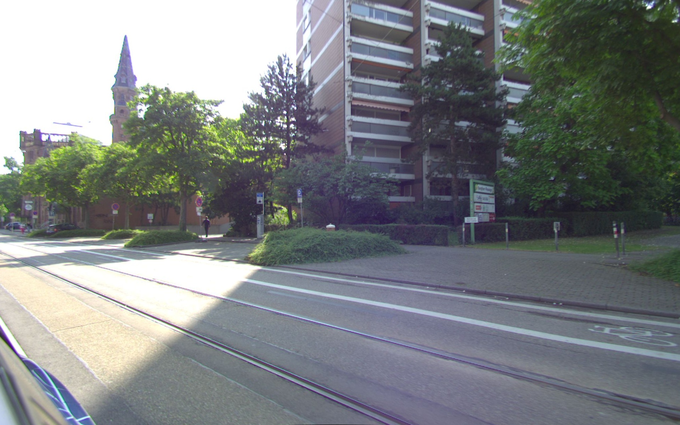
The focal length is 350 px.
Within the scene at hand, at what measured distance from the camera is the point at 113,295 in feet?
22.9

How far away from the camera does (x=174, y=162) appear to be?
21643 millimetres

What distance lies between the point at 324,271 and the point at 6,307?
682cm

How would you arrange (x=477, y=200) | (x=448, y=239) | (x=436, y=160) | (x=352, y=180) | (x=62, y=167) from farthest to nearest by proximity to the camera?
(x=62, y=167)
(x=436, y=160)
(x=477, y=200)
(x=352, y=180)
(x=448, y=239)

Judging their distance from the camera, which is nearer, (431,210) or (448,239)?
(448,239)

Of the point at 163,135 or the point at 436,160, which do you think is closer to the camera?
the point at 163,135

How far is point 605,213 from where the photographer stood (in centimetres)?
1798

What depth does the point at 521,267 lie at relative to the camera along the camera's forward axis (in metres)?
9.70

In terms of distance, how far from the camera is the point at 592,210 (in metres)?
20.4

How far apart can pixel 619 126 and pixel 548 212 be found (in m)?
5.05

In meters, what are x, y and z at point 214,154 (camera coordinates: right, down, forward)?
(-7.05, -3.21, 20.74)

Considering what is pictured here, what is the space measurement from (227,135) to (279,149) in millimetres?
3981

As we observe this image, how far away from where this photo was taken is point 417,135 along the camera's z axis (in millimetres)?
24918

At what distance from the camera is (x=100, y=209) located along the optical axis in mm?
48843

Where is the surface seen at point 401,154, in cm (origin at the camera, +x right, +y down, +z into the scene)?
(459, -379, 2439)

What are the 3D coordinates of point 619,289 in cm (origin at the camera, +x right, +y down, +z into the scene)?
(573, 152, 711)

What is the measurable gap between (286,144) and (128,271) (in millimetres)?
15727

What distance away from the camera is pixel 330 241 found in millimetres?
11789

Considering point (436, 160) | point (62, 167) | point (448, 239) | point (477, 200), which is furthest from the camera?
point (62, 167)

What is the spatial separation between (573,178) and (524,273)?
11.7 metres

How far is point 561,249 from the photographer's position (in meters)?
13.3

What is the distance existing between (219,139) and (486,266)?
61.8 ft

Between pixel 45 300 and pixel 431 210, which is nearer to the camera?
pixel 45 300
